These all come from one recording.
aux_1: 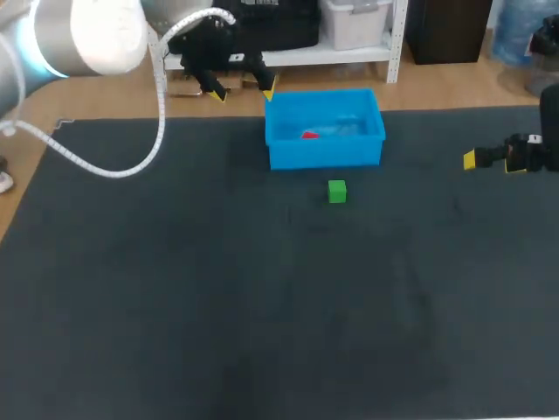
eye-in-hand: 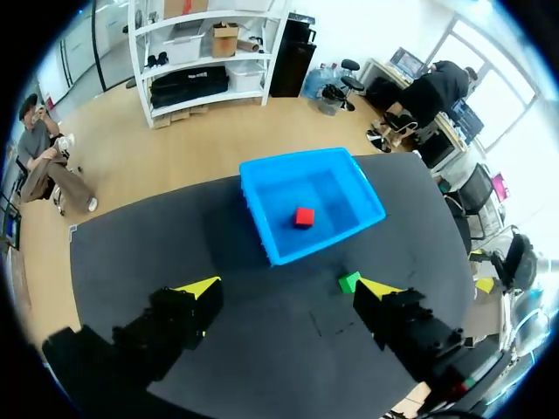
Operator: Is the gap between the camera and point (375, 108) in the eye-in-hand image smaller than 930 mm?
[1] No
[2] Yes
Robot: [1] No
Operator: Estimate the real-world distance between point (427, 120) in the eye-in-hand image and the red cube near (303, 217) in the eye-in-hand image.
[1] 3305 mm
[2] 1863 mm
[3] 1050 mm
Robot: [2] 1863 mm
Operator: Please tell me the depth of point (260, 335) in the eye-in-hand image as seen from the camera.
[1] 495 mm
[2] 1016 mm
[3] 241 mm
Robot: [3] 241 mm
